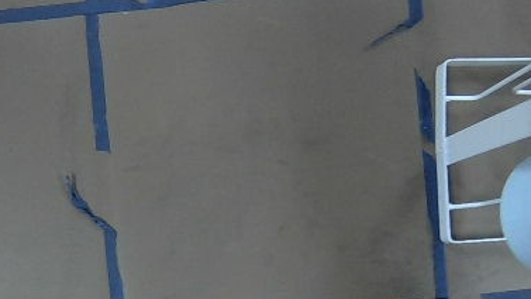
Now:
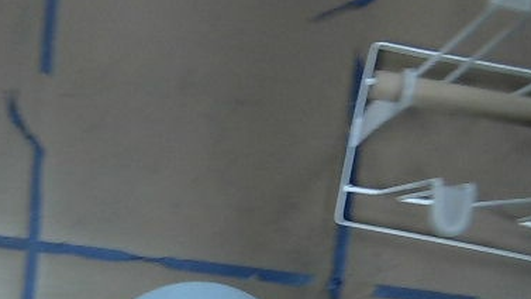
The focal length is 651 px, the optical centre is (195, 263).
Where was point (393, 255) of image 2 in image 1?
[496, 264]
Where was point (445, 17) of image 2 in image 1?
[493, 24]
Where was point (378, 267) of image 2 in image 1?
[483, 278]
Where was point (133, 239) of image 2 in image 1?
out of view
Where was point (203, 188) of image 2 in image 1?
[292, 236]
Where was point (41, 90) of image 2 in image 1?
[99, 170]
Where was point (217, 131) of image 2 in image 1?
[295, 176]
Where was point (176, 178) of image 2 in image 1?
[262, 232]
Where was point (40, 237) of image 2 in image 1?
out of view
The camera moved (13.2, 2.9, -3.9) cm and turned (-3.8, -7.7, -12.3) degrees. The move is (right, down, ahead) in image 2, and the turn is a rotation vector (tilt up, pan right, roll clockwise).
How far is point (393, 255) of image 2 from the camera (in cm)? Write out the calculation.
Match in image 1: (496, 264)
Lens distortion: small
With the camera's turn undone = (496, 264) rotated by (3.8, 7.7, 12.3) degrees = (606, 298)
Parallax in x = 606 − 393 = 213 px
Pixels from centre = 606 − 195 = 411 px
Depth = (focal length × move right − pixels from centre × move ahead) ÷ parallax = (651 × 13.2 − 411 × (-3.9)) ÷ 213 = (8593.2 − (-1602.9)) ÷ 213 = 10196.1 ÷ 213 = 47.9 cm
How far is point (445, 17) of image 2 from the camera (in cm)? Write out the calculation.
Match in image 1: (493, 24)
Lens distortion: small
With the camera's turn undone = (493, 24) rotated by (3.8, 7.7, 12.3) degrees = (671, 39)
Parallax in x = 671 − 445 = 226 px
Pixels from centre = 671 − 195 = 476 px
Depth = (focal length × move right − pixels from centre × move ahead) ÷ parallax = (651 × 13.2 − 476 × (-3.9)) ÷ 226 = (8593.2 − (-1856.4)) ÷ 226 = 10449.6 ÷ 226 = 46.2 cm
